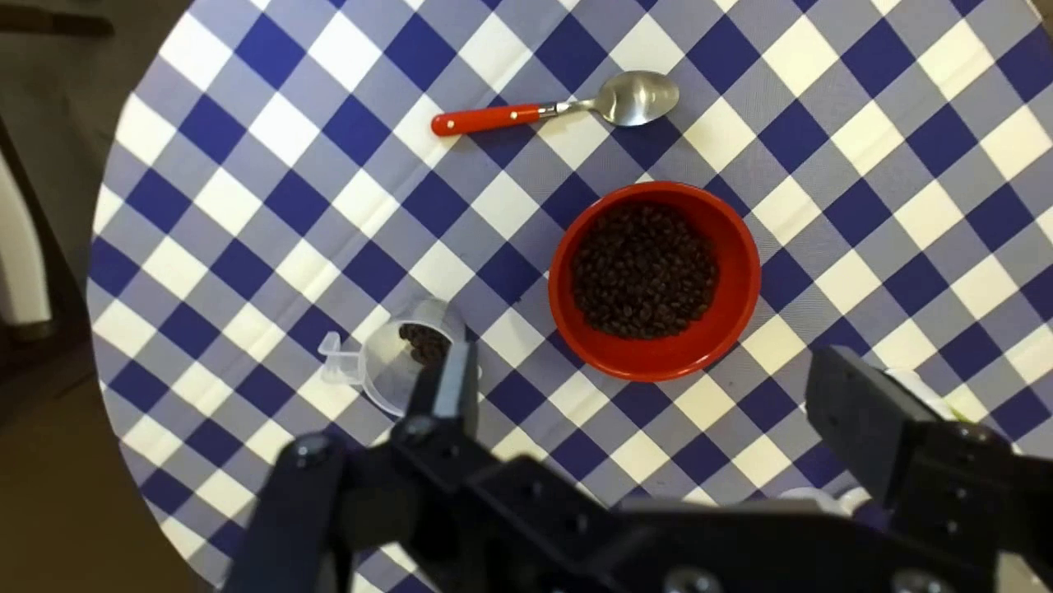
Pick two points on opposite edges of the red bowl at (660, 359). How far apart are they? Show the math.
True span ≈ 16.5 cm
Opposite edges: (601, 370), (708, 192)
Span in pixels = √((708 − 601)² + (370 − 192)²) = 208 px
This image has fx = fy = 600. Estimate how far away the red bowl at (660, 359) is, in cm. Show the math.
Depth = focal length × true span ÷ span in pixels = 600 × 16.5 ÷ 208 = 47.6 cm
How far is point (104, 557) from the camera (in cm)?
104.5
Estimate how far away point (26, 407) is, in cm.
103.6
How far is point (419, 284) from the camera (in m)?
0.533
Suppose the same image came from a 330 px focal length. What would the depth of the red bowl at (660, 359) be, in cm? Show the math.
Depth = focal length × true span ÷ span in pixels = 330 × 16.5 ÷ 208 = 26.2 cm
